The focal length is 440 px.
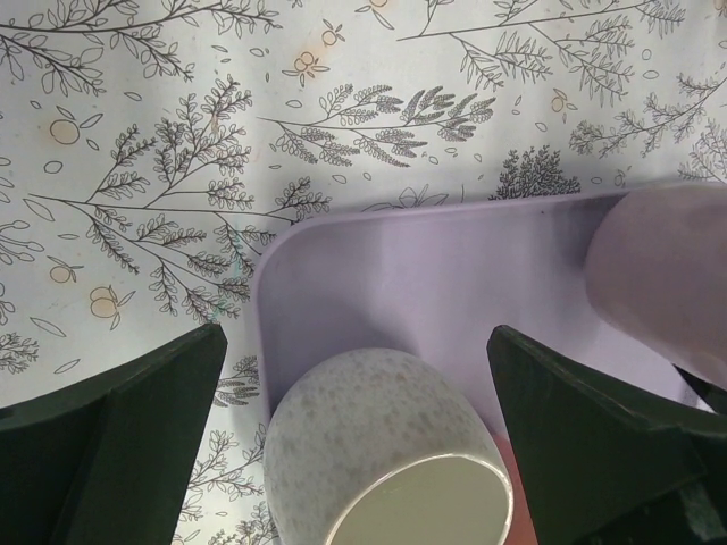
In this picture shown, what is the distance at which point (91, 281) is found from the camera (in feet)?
0.583

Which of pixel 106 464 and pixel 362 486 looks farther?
pixel 362 486

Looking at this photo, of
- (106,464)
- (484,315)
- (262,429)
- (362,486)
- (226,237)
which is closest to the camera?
(106,464)

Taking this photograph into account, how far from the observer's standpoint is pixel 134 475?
0.092m

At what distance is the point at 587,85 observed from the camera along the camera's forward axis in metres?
0.230

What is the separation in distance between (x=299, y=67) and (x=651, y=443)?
0.176m

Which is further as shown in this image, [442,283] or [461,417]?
[442,283]

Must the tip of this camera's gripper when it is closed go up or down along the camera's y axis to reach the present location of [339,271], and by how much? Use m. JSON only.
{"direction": "up", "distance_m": 0.022}

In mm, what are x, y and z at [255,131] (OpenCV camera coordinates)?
(-46, -61, 183)

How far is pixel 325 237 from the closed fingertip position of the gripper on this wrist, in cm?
6.6

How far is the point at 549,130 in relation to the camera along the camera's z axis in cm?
22.9

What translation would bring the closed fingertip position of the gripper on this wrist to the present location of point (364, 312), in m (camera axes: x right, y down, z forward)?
(0.003, -0.002, 0.071)

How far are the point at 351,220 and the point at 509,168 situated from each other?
0.091 meters

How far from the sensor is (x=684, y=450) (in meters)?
0.060

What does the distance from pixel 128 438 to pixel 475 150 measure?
191 millimetres

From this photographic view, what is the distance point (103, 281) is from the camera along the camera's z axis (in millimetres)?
179

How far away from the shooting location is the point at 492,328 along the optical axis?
9.86 inches

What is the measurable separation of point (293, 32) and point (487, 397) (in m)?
0.217

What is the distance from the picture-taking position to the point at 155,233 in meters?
0.181

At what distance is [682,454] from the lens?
2.39 inches

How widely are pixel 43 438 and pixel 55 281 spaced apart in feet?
0.437

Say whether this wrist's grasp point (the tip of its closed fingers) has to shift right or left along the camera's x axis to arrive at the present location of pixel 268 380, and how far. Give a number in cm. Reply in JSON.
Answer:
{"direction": "left", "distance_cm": 4.2}

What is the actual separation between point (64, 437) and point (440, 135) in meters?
0.188

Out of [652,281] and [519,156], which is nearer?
[652,281]

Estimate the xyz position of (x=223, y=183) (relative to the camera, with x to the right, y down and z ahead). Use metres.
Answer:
(-0.060, -0.040, 0.184)

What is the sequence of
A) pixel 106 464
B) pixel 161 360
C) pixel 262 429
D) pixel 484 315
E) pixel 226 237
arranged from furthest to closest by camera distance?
pixel 484 315 > pixel 262 429 > pixel 226 237 > pixel 161 360 > pixel 106 464

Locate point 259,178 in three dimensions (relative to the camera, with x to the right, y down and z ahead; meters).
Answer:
(-0.046, -0.043, 0.189)
